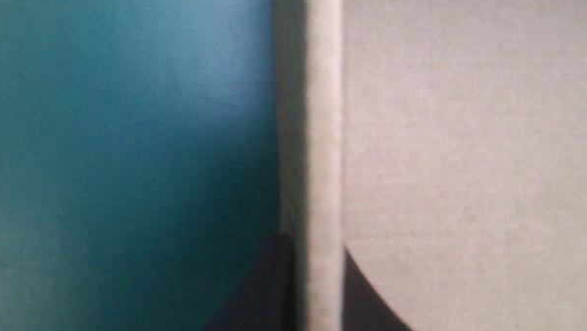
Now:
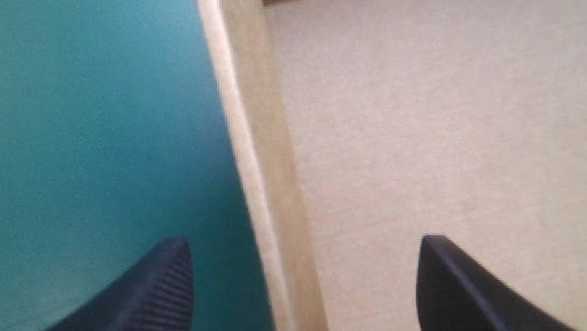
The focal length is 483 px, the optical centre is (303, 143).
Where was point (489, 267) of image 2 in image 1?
[522, 318]
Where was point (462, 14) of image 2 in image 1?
[552, 6]
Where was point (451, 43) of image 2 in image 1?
[533, 37]
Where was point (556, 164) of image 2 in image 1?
out of view
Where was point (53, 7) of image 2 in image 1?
out of view
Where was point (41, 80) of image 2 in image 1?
out of view
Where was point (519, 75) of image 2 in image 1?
out of view
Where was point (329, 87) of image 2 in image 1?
[381, 55]
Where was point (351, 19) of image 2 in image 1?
out of view
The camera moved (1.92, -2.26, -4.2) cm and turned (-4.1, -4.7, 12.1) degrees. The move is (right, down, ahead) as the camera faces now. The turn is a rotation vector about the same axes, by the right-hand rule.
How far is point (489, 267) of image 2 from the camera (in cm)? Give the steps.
Same point in image 1: (522, 318)
Lens distortion: small
With the camera's turn undone = (522, 318) rotated by (4.1, 4.7, -12.1) degrees = (596, 232)
Parallax in x = 596 - 489 = 107 px
Pixels from centre = 596 - 303 = 293 px
Depth = (focal length * move right - pixels from centre * move ahead) / parallax = (483 * 1.92 - 293 * (-4.2)) / 107 = (927.36 - (-1230.6)) / 107 = 2157.96 / 107 = 20.2 cm
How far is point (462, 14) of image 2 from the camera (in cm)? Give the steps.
Same point in image 1: (552, 6)
Lens distortion: small
With the camera's turn undone = (552, 6) rotated by (4.1, 4.7, -12.1) degrees = (571, -97)
Parallax in y = -97 - 14 = -111 px
Pixels from centre = -97 - 143 = -240 px
Depth = (focal length * move down - pixels from centre * move ahead) / parallax = (483 * (-2.26) - (-240) * (-4.2)) / (-111) = (-1091.58 - 1008) / (-111) = -2099.58 / (-111) = 18.9 cm
